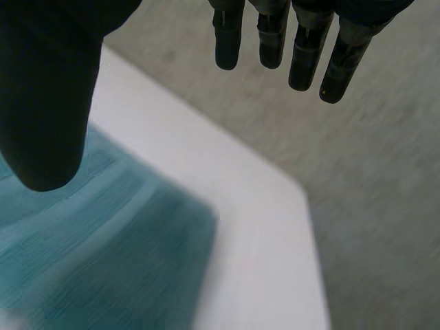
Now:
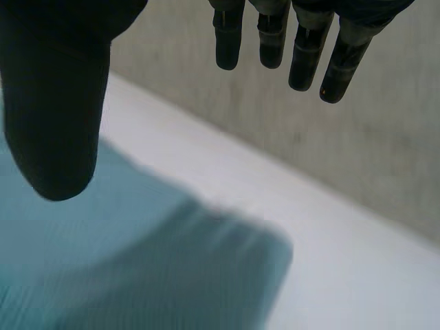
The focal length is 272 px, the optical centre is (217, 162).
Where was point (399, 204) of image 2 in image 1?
[250, 127]
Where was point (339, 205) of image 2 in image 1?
[198, 122]
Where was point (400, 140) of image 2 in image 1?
[255, 67]
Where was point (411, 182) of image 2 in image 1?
[260, 107]
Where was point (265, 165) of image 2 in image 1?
[133, 77]
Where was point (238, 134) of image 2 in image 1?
[114, 45]
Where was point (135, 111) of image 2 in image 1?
out of view
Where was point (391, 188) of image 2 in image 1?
[245, 112]
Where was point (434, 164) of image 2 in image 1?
[278, 92]
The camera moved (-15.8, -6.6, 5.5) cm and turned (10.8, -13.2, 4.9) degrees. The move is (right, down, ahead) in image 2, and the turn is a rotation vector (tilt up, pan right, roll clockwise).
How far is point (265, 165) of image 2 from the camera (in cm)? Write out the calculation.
Same point in image 1: (133, 77)
Lens distortion: small
Without the rotation = (133, 77) rotated by (-10.8, 13.2, -4.9) degrees = (196, 138)
Disparity in x = 196 − 265 = -69 px
Pixels from centre = 196 − 217 = -21 px
Depth = (focal length × move right − pixels from centre × move ahead) ÷ disparity = (272 × (-15.8) − (-21) × 5.5) ÷ (-69) = (-4297.6 − (-115.5)) ÷ (-69) = -4182.1 ÷ (-69) = 60.6 cm
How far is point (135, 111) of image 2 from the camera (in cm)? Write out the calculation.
Same point in image 1: out of view, so can't triangulate
Depth ≈ 61.0 cm
